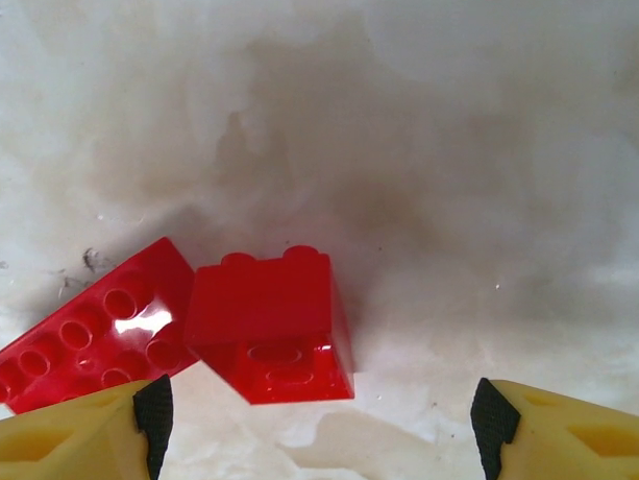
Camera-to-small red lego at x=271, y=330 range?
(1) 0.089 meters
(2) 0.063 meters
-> 1
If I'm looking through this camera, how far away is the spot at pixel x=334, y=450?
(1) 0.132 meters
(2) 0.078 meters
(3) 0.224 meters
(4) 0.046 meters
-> 1
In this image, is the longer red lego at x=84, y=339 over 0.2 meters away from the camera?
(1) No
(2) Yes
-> 1
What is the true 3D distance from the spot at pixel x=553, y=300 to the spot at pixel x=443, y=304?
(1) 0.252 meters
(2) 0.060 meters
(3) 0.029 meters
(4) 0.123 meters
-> 3
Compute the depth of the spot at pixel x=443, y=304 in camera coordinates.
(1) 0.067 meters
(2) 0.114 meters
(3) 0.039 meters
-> 2
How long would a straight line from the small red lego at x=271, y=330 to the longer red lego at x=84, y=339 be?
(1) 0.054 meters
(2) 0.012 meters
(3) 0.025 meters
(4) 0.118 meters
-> 1
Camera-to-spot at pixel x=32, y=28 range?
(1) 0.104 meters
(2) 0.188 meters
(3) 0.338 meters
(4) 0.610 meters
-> 1
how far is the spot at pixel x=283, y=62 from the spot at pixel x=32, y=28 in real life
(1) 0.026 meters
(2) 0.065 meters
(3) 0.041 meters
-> 2
